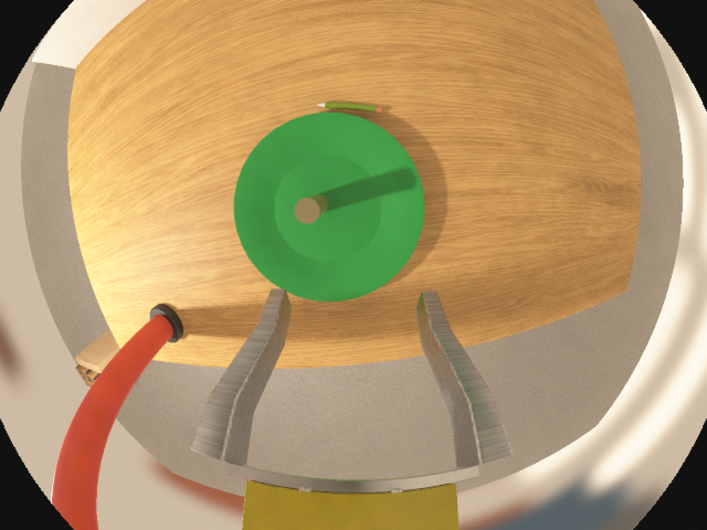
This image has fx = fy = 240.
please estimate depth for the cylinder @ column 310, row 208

241 mm

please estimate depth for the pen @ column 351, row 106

275 mm

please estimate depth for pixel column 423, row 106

280 mm

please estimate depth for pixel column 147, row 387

1509 mm

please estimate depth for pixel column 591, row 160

283 mm

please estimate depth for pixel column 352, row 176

312 mm

